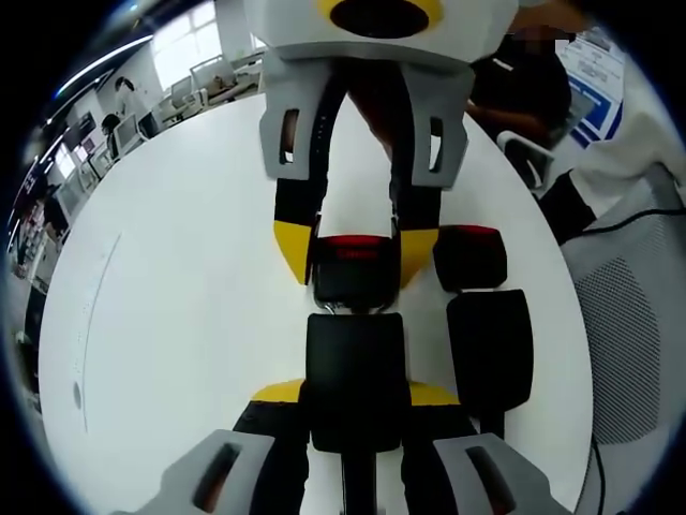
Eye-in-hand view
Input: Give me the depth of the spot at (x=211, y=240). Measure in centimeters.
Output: roughly 17.0 centimeters
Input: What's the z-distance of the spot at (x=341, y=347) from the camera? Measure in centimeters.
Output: roughly 10.2 centimeters
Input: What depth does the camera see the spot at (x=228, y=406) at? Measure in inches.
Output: roughly 4.3 inches
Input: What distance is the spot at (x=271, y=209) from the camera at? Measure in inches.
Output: roughly 7.2 inches
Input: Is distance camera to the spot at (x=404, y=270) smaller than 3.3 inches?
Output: no
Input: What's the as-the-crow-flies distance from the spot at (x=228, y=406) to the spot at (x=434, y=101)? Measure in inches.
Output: roughly 7.9 inches
